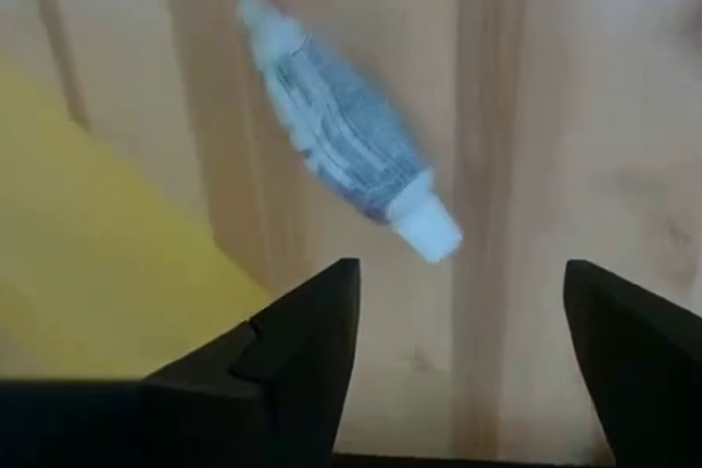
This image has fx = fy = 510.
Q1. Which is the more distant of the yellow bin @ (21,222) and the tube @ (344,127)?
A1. It's the yellow bin.

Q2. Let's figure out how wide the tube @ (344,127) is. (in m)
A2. About 0.033 m across.

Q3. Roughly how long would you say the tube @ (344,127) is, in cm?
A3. Probably 9.4 cm.

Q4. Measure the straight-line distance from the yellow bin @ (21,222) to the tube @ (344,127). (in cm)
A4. That's roughly 14.0 cm.

